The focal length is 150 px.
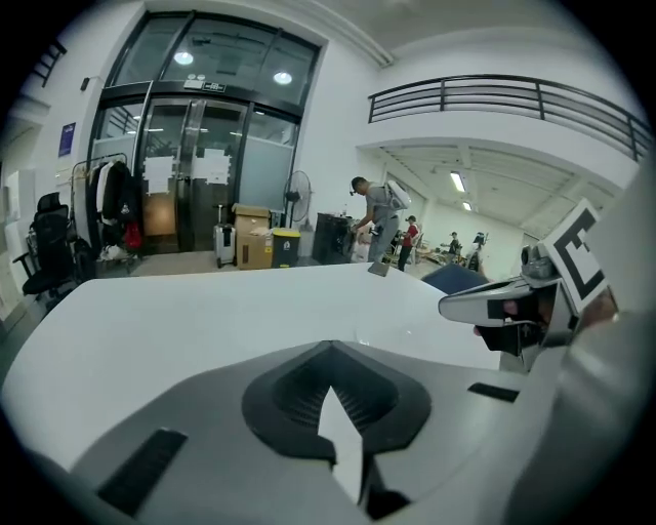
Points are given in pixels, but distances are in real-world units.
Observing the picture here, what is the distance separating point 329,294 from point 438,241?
20.378ft

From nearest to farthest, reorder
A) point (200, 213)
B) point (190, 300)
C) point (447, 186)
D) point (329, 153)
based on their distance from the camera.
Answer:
point (190, 300), point (200, 213), point (329, 153), point (447, 186)

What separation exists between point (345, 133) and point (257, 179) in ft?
6.241

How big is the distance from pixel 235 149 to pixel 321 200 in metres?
1.712

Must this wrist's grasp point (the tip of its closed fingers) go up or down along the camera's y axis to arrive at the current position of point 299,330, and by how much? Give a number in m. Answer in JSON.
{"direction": "down", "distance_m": 0.068}

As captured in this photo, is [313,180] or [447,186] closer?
[313,180]

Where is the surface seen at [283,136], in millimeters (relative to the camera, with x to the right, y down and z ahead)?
(-779, -2278, 2208)

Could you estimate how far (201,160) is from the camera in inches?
65.30

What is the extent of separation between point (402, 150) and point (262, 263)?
11.797 ft

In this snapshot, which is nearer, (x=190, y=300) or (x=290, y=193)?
(x=190, y=300)

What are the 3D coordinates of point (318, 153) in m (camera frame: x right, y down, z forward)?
(-0.166, -1.994, 2.380)

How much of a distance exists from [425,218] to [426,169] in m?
2.462

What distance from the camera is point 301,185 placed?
2.473 m

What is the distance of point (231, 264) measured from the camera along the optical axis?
1962 mm

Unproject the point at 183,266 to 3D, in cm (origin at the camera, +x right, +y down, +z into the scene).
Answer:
(-196.0, 0.1, 166.6)

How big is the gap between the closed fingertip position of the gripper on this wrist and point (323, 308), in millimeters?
246

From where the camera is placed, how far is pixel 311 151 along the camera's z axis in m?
2.300

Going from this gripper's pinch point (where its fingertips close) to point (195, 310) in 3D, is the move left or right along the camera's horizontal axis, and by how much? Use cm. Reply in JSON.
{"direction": "left", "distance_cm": 27.0}

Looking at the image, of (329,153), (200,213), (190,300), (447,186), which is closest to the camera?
(190,300)

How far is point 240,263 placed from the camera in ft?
6.230

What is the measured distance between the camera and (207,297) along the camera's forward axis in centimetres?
28.5

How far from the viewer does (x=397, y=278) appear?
60.5 centimetres

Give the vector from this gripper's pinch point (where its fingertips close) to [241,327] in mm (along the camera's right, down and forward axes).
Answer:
(-162, 57, 136)

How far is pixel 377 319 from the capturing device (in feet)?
1.141

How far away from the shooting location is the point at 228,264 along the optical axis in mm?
1939

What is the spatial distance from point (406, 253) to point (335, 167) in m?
2.518

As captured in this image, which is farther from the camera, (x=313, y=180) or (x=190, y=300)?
(x=313, y=180)
